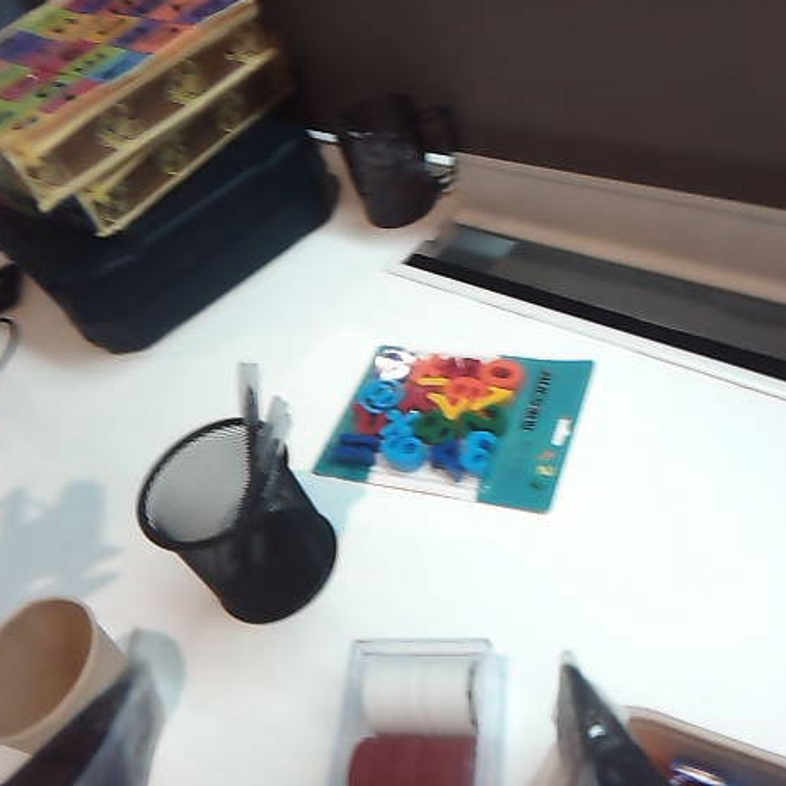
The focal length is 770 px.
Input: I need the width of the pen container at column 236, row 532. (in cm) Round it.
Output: 8 centimetres
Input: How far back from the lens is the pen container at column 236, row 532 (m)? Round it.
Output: 0.41 metres
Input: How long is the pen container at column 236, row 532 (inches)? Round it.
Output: 5 inches
